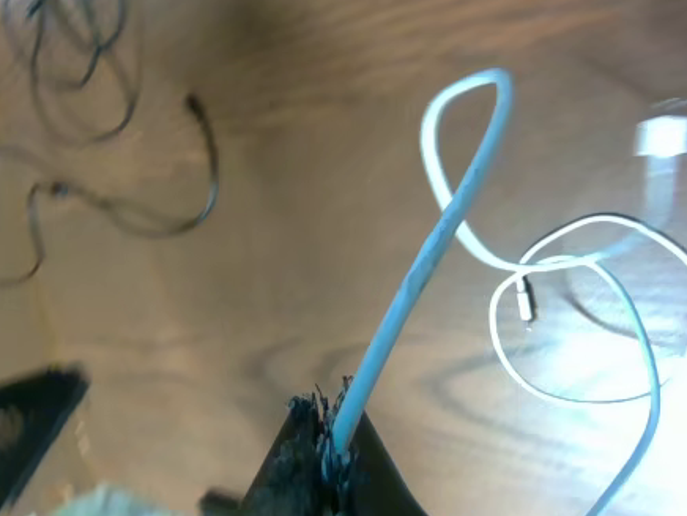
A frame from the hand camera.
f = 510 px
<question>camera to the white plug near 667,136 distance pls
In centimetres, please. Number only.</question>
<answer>27.0</answer>
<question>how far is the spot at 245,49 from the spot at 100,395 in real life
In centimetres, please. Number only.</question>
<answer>58.2</answer>
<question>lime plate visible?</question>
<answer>no</answer>
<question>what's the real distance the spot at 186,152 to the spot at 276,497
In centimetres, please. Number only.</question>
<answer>48.5</answer>
